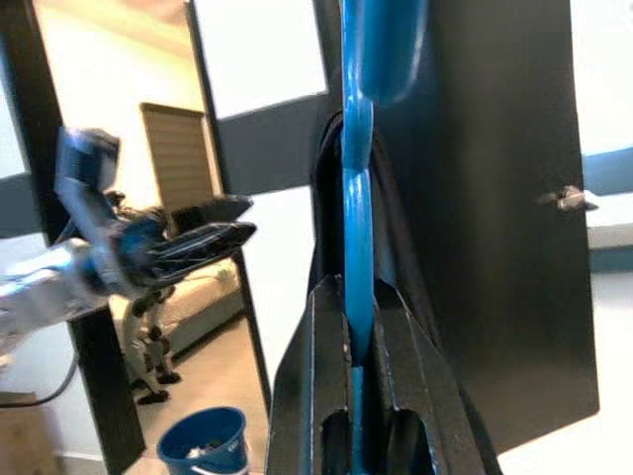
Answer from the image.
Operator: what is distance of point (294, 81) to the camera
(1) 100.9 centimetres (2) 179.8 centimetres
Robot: 1
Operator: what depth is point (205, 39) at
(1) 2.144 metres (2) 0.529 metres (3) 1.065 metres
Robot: 3
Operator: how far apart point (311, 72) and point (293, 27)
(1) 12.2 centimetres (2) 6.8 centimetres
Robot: 1
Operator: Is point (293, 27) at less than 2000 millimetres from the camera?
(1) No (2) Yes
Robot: 2
